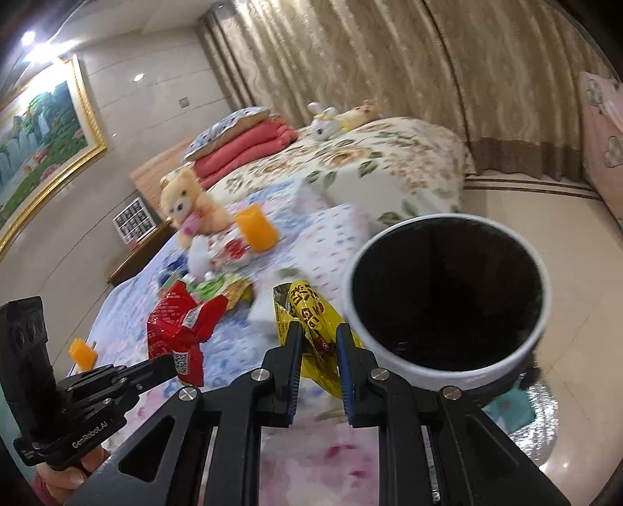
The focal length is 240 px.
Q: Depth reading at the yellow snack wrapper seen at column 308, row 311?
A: About 12.7 cm
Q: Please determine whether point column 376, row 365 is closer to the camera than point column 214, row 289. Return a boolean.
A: True
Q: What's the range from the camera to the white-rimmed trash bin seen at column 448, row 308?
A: About 30.4 cm
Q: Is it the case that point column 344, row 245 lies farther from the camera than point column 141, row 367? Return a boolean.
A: True
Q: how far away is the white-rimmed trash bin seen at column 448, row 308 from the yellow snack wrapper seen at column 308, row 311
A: About 26.4 cm
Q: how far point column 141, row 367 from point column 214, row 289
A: About 21.1 cm
